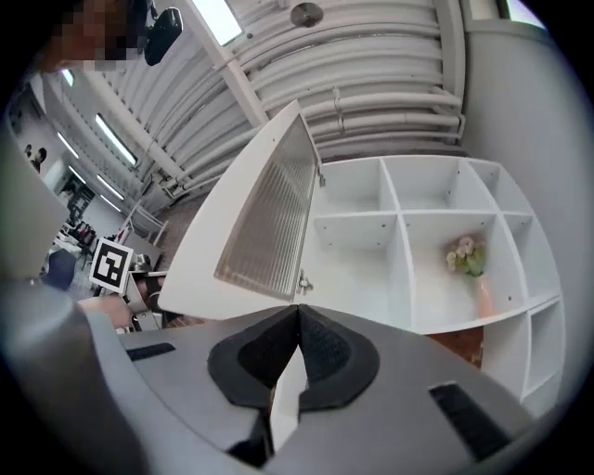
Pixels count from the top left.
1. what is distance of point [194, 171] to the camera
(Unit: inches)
roughly 60.3 inches
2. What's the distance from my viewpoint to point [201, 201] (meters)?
roughly 1.789 meters
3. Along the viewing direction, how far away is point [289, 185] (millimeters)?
roughly 315 millimeters
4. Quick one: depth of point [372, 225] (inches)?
roughly 16.8 inches
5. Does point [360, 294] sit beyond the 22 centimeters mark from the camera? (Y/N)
Y
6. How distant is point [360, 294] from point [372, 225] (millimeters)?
roughly 270 millimeters
